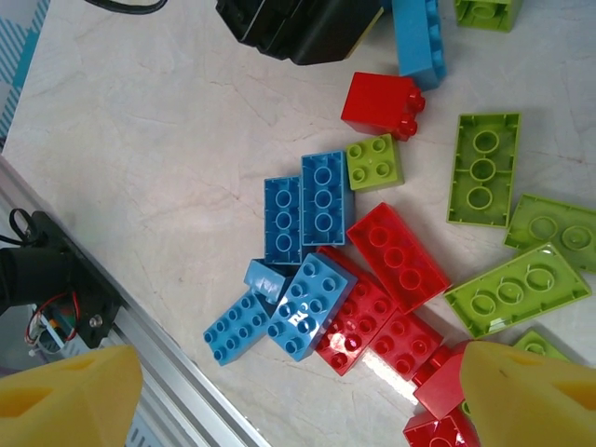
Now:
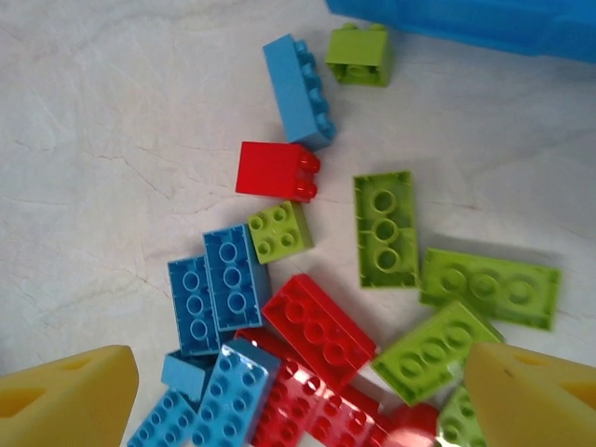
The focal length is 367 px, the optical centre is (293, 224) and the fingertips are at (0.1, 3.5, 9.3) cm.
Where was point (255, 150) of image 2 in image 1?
[367, 80]
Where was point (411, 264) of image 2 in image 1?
[504, 206]
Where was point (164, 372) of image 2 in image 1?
[248, 273]
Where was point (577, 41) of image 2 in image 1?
out of view
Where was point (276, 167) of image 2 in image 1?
[385, 98]
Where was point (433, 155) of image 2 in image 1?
[546, 105]
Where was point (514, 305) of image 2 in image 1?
out of view
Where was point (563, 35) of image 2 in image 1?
out of view
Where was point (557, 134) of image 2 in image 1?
out of view
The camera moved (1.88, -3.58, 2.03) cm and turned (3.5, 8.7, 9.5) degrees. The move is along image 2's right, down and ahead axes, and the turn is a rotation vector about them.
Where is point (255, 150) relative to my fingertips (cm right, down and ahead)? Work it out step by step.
Match in image 1: (367, 80)
Lens distortion: small
Without the rotation = (367, 80) rotated by (-3.5, -8.7, -9.5) degrees = (288, 102)
Disparity in y = 102 - 150 = -48 px
Pixels from centre = 102 - 224 = -122 px
Depth = (focal length * move down - pixels from centre * move ahead) / disparity = (367 * (-3.58) - (-122) * 2.03) / (-48) = (-1313.86 - (-247.66)) / (-48) = -1066.2 / (-48) = 22.2 cm
Right of the camera = (x - centre x) * depth / focal length = (255 - 293) * 22.2 / 367 = -2.3 cm
Down from the camera = (y - centre y) * depth / focal length = (150 - 224) * 22.2 / 367 = -4.5 cm
Offset = (right, down, depth) - fingertips = (-2.3, -4.5, 22.2) - (0.1, 3.5, 9.3) = (-2.4, -8.0, 12.9) cm
Would closing now pinch that exact spot? no
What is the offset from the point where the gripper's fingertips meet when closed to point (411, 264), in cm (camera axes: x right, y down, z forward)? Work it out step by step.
Match in image 1: (504, 206)
Lens distortion: small
Without the rotation = (504, 206) rotated by (-3.5, -8.7, -9.5) degrees = (431, 201)
Disparity in y = 201 - 264 = -63 px
Pixels from centre = 201 - 224 = -23 px
Depth = (focal length * move down - pixels from centre * move ahead) / disparity = (367 * (-3.58) - (-23) * 2.03) / (-63) = (-1313.86 - (-46.69)) / (-63) = -1267.17 / (-63) = 20.1 cm
Right of the camera = (x - centre x) * depth / focal length = (411 - 293) * 20.1 / 367 = 6.5 cm
Down from the camera = (y - centre y) * depth / focal length = (264 - 224) * 20.1 / 367 = 2.2 cm
Offset = (right, down, depth) - fingertips = (6.5, 2.2, 20.1) - (0.1, 3.5, 9.3) = (6.4, -1.3, 10.8) cm
Would closing now pinch that exact spot? no
